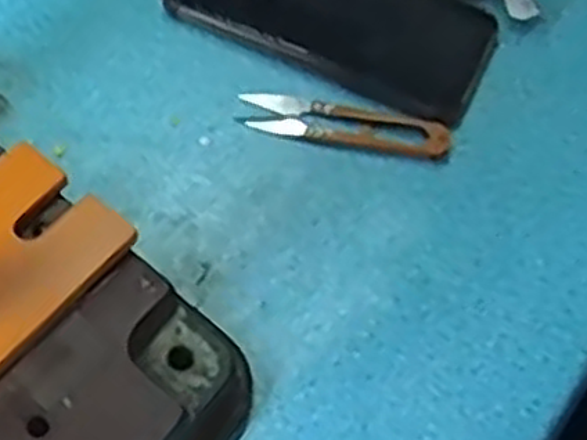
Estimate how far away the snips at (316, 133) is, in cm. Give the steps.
Edge pixels: (241, 100), (451, 136)
Physical size: about 10.7 cm
Apparent size = sqrt((451 - 241)^2 + (136 - 100)^2) = 213 px
Focal length: about 960 px
Depth = focal length * physical size / apparent size = 960 * 10.7 / 213 = 48.2 cm
